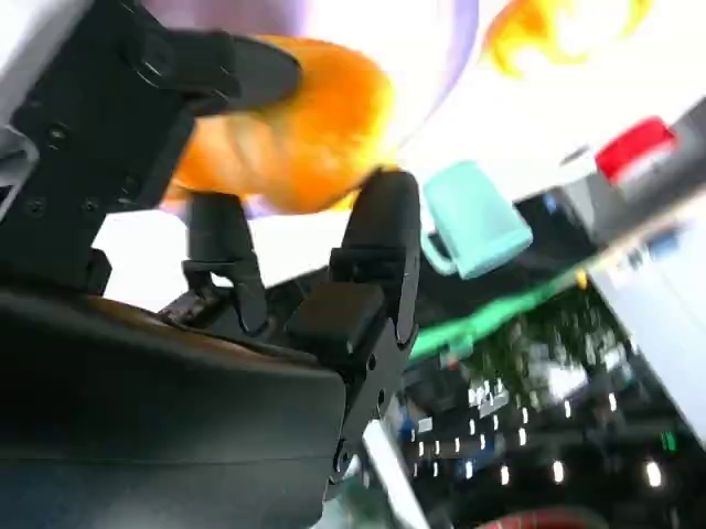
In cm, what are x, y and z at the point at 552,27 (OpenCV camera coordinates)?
(10.9, -13.3, 23.4)

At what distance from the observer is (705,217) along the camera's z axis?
1768 mm

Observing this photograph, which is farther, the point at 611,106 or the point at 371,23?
the point at 611,106

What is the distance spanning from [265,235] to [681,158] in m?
1.975

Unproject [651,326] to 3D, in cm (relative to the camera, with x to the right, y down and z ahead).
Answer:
(158.2, 31.0, 227.0)

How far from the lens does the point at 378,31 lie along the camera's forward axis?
20.9 cm

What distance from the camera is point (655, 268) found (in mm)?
2107

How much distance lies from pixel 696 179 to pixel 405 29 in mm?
1994

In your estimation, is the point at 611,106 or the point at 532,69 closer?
the point at 532,69

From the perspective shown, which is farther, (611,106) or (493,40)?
(611,106)

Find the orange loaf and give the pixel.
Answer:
(293, 137)

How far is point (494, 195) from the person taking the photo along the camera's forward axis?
15.98 inches

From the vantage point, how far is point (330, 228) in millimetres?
414

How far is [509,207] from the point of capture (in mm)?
406

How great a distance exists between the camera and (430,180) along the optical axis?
1.379 feet

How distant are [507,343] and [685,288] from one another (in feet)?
7.495

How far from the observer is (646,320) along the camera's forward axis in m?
2.272

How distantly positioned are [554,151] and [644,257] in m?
1.931
